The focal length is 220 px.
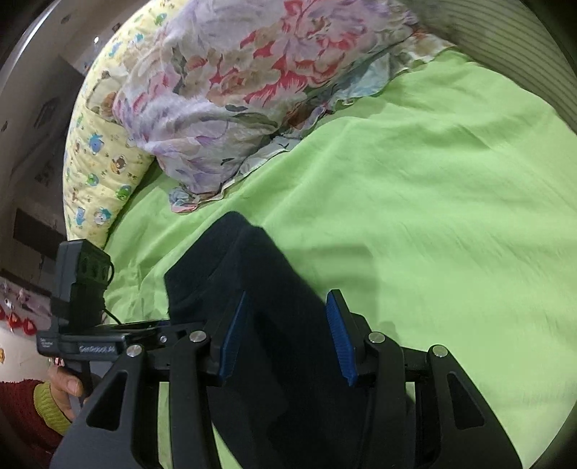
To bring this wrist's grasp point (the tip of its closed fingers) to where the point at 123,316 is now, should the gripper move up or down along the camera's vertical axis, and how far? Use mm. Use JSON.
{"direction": "down", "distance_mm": 94}

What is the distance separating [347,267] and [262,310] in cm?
6.6

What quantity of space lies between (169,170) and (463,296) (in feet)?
0.964

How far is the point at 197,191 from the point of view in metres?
0.248

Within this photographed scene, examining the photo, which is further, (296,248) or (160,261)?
(160,261)

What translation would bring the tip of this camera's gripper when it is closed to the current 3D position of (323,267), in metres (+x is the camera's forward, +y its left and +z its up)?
(0.031, -0.027, 0.015)

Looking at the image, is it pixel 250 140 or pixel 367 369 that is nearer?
pixel 367 369

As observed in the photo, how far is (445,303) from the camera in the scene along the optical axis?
0.351 ft

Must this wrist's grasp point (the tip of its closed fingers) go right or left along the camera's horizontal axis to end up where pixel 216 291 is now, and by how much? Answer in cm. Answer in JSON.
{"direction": "left", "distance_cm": 5.2}

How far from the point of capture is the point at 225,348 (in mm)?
72

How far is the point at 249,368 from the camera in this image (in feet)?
0.438

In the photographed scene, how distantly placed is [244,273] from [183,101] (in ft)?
0.609

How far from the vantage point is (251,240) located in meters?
0.156

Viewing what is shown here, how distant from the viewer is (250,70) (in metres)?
0.161

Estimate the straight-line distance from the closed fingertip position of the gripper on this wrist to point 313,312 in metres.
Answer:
0.019

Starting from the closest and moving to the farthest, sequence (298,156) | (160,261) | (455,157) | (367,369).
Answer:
(367,369) < (455,157) < (298,156) < (160,261)

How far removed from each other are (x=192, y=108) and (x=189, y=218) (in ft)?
0.415

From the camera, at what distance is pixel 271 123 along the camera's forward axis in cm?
20.4

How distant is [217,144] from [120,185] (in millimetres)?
195

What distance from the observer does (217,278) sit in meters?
0.159

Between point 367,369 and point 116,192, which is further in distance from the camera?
point 116,192

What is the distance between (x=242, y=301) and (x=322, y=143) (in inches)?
5.49

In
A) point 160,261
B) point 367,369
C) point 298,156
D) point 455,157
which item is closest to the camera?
point 367,369

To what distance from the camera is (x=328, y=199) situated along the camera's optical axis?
0.164 meters

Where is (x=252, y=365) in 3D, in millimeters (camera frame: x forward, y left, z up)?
(133, 23, -88)

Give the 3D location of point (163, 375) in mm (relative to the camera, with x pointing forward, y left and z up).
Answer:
(62, 45, -51)

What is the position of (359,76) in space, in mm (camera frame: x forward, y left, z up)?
(182, -79, 172)
